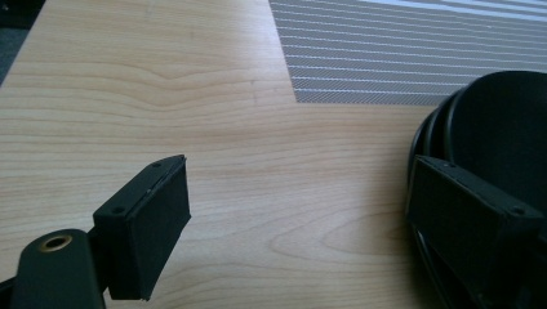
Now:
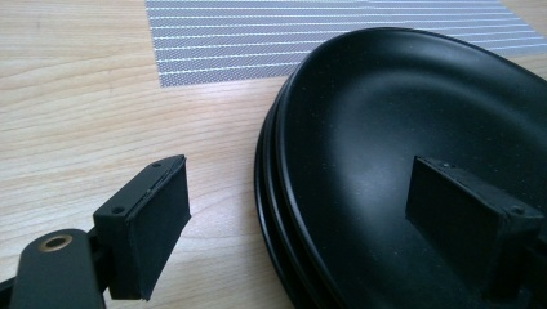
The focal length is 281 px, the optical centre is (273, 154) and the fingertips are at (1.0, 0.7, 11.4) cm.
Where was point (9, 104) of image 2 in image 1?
[177, 104]
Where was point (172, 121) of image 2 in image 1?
[310, 136]
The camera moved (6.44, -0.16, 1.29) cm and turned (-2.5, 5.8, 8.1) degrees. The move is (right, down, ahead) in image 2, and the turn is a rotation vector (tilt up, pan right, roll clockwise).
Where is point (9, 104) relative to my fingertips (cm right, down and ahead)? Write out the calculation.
Match in image 1: (177, 104)
Lens distortion: small
With the camera's turn undone = (177, 104) rotated by (2.5, -5.8, -8.1) degrees = (136, 106)
Parallax in x = 136 - 9 = 127 px
Pixels from centre = 136 - 273 = -137 px
Depth = (focal length · move right - pixels from centre · move ahead) / parallax = (281 · 6.44 - (-137) · 1.29) / 127 = (1809.64 - (-176.73)) / 127 = 1986.37 / 127 = 15.6 cm
Right of the camera = (x - centre x) · depth / focal length = (9 - 273) · 15.6 / 281 = -14.7 cm
Down from the camera = (y - centre y) · depth / focal length = (104 - 154) · 15.6 / 281 = -2.8 cm
Offset = (right, down, depth) - fingertips = (-14.7, -2.8, 15.6) - (1.0, 0.7, 11.4) = (-15.7, -3.5, 4.2) cm
Would closing now pinch that exact spot? no
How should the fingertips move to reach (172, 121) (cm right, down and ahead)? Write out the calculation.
Match in image 1: (310, 136)
Lens distortion: small
With the camera's turn undone = (310, 136) rotated by (2.5, -5.8, -8.1) degrees = (278, 121)
Parallax in x = 278 - 172 = 106 px
Pixels from centre = 278 - 273 = 5 px
Depth = (focal length · move right - pixels from centre · move ahead) / parallax = (281 · 6.44 - 5 · 1.29) / 106 = (1809.64 - 6.45) / 106 = 1803.19 / 106 = 17.0 cm
Right of the camera = (x - centre x) · depth / focal length = (172 - 273) · 17.0 / 281 = -6.1 cm
Down from the camera = (y - centre y) · depth / focal length = (121 - 154) · 17.0 / 281 = -2.0 cm
Offset = (right, down, depth) - fingertips = (-6.1, -2.0, 17.0) - (1.0, 0.7, 11.4) = (-7.1, -2.7, 5.6) cm
Would closing now pinch that exact spot? no
